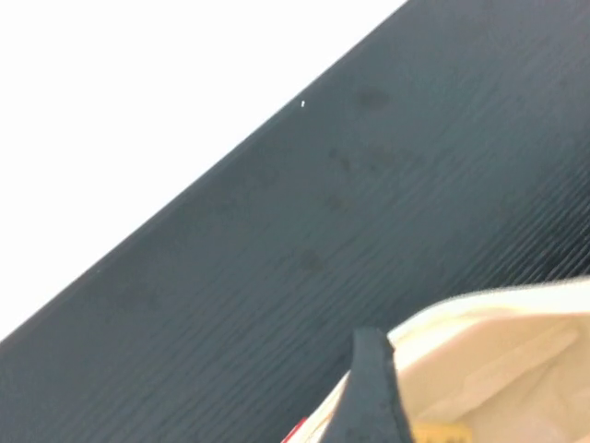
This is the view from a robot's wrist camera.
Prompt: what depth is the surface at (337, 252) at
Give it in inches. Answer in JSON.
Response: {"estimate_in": 13.2}

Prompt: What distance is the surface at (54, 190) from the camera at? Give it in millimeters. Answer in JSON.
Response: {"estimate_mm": 378}

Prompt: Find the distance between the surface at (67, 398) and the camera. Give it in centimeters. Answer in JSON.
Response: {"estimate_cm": 32.2}

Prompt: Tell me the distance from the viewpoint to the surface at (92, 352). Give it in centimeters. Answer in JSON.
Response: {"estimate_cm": 33.3}

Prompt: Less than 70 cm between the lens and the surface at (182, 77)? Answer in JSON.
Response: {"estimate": true}

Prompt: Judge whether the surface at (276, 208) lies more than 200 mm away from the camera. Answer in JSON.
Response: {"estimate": true}

